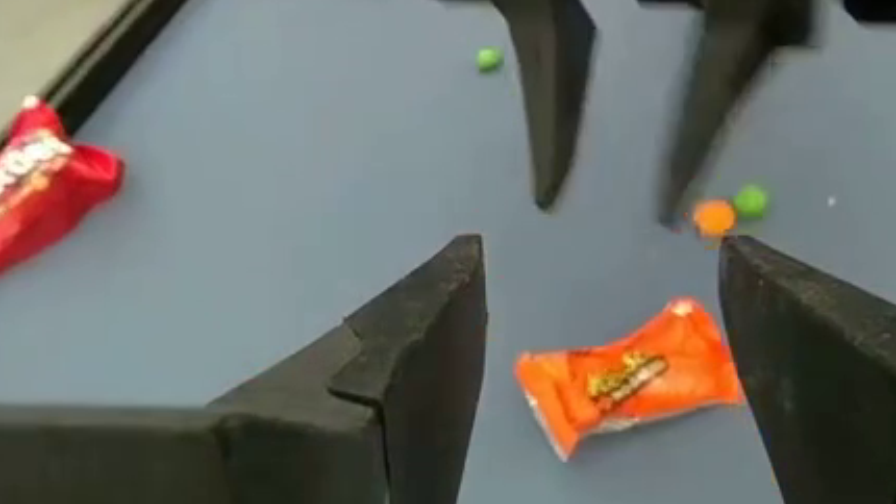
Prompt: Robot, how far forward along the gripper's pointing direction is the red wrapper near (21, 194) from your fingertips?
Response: around 18.0 cm

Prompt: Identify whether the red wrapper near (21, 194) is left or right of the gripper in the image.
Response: left

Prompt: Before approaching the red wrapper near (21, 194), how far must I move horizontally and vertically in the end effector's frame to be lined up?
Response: left: 24.5 cm; down: 6.2 cm

